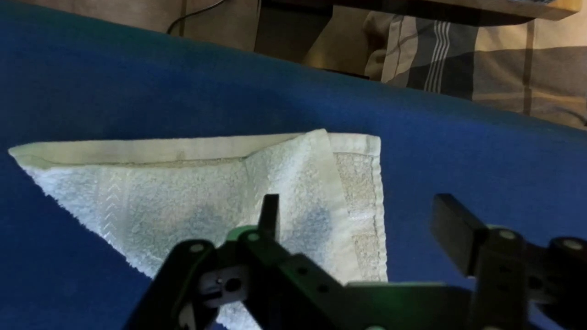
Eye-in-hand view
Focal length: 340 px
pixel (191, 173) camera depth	8.7 inches
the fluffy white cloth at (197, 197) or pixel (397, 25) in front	The fluffy white cloth at (197, 197)
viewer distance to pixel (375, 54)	40.8 inches
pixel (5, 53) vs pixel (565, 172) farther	Pixel (565, 172)
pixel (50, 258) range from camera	8.2 inches
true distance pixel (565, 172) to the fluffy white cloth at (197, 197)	11.6 inches
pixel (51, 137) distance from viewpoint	8.2 inches
